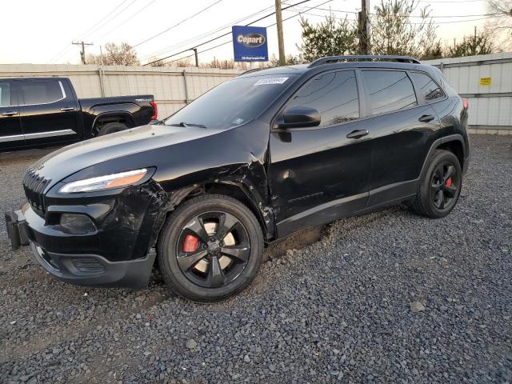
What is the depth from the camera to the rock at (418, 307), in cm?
266.4
